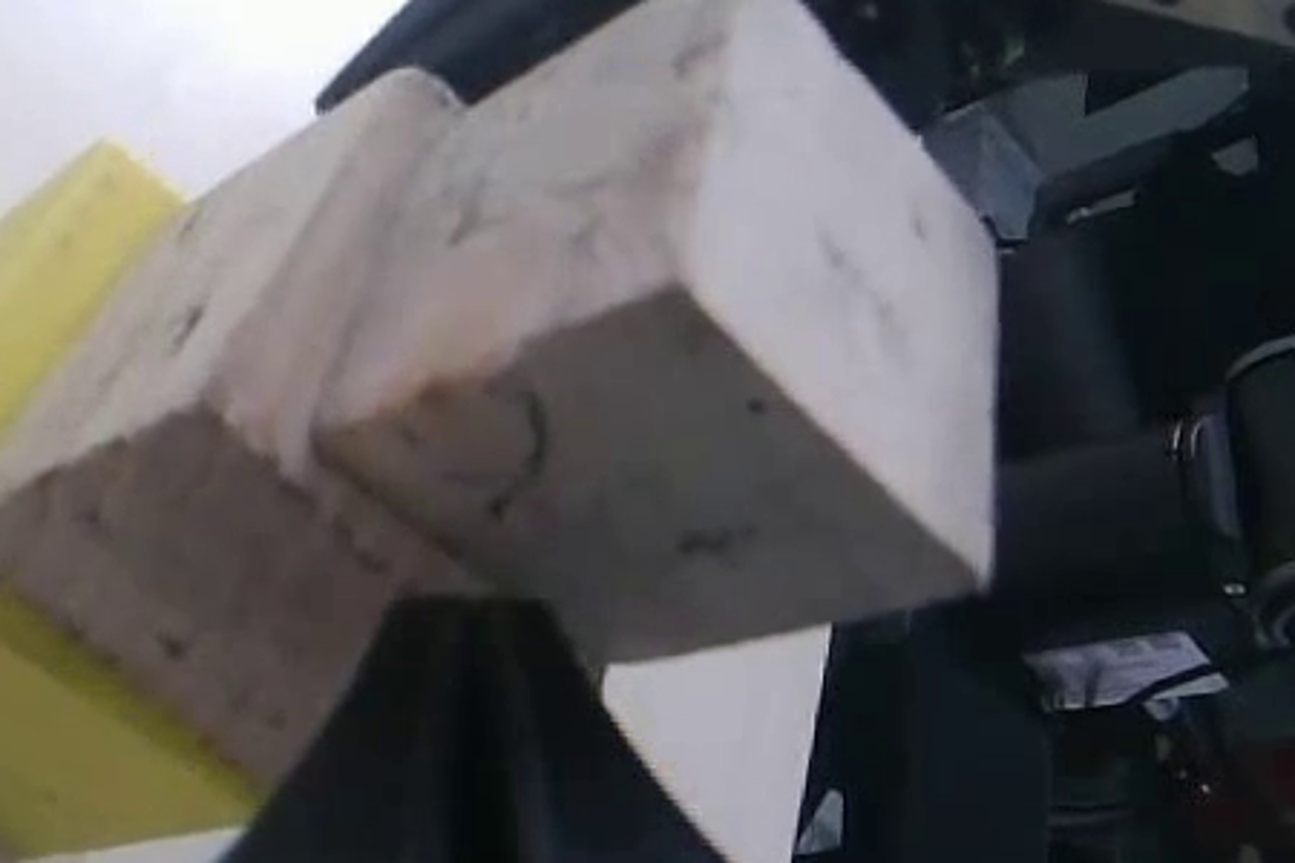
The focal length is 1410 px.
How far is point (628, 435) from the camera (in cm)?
10.4
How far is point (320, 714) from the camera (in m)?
0.14
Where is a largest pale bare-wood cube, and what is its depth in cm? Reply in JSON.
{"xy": [666, 363], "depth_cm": 9.7}
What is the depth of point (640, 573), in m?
0.12
